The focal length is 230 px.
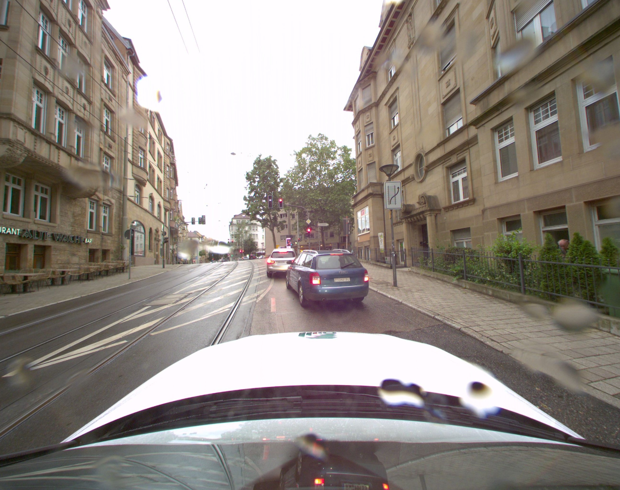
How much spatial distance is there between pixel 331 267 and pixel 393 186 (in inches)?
178

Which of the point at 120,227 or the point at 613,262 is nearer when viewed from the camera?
the point at 613,262

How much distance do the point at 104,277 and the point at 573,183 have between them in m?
21.3

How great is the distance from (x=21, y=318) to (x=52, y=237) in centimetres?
806

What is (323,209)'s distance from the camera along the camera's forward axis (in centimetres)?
5087

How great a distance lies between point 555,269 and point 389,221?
42.2ft

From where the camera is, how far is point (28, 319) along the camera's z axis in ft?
19.0

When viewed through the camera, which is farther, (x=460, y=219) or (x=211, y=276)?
(x=211, y=276)

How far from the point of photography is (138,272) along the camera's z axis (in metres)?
16.8

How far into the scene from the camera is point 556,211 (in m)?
6.52

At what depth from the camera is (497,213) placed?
7.96 meters

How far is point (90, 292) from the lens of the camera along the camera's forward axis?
958 centimetres

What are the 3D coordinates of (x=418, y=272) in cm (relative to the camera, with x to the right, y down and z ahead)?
(486, 133, 1080)

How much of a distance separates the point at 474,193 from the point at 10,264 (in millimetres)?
20211

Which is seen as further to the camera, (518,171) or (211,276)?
(211,276)

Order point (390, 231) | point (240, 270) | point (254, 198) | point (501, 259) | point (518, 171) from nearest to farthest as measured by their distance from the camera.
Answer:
point (501, 259)
point (518, 171)
point (240, 270)
point (390, 231)
point (254, 198)

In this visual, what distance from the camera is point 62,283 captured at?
38.6 feet

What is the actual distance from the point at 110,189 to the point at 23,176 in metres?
6.59

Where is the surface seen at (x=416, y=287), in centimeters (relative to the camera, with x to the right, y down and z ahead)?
(338, 144, 767)

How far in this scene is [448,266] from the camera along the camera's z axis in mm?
8854

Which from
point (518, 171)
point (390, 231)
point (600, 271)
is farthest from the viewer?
point (390, 231)

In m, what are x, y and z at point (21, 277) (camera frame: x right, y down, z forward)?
(-12.67, 1.45, 10.02)

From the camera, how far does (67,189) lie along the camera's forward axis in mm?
12701
